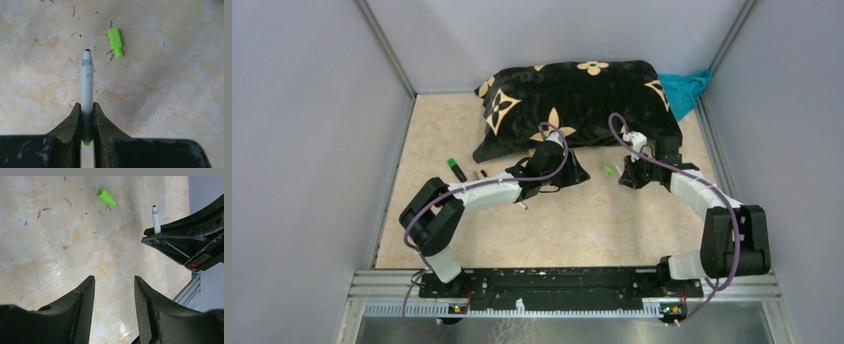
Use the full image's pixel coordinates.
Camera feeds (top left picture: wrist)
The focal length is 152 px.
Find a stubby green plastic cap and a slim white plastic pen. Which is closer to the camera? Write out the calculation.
Stubby green plastic cap: pixel (115, 42), depth ~ 18.0 cm
Slim white plastic pen: pixel (87, 82), depth ~ 10.8 cm
Compare the depths: 10.8 < 18.0
Closer: slim white plastic pen
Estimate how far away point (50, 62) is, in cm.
20.9
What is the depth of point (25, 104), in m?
0.223
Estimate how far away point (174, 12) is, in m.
0.175
